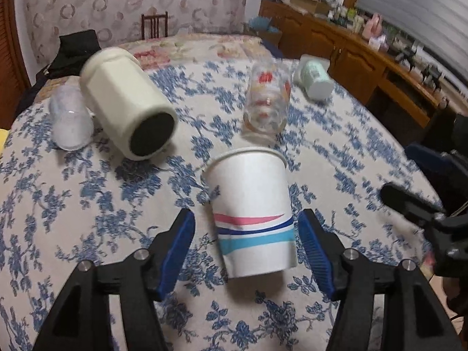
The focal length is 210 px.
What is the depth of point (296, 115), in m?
0.305
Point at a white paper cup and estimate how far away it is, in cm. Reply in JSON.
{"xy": [246, 181], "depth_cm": 13.5}
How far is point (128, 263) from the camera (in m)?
0.066
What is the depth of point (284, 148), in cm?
25.3
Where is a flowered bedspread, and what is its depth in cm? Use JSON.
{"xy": [237, 330], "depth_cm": 11.9}
